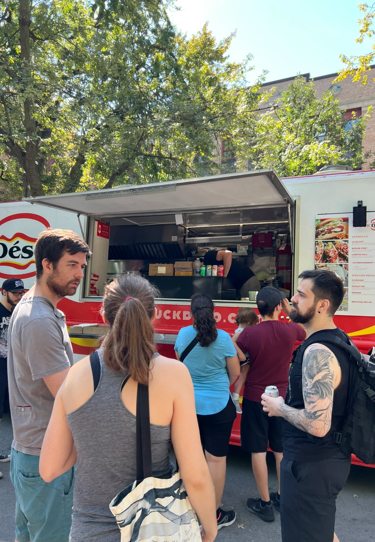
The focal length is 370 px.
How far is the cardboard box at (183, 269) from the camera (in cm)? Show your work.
Edge pixels: (174, 268), (193, 268)
Actual size ≈ 26.6 cm
Size in the image = 193 - 174 = 19 px
Depth = focal length * actual size / size in the image = 370 * 26.6 / 19 = 518.0 cm
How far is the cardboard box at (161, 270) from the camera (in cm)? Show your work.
Edge pixels: (148, 269), (173, 269)
Actual size ≈ 35.1 cm
Size in the image = 173 - 148 = 25 px
Depth = focal length * actual size / size in the image = 370 * 35.1 / 25 = 519.5 cm
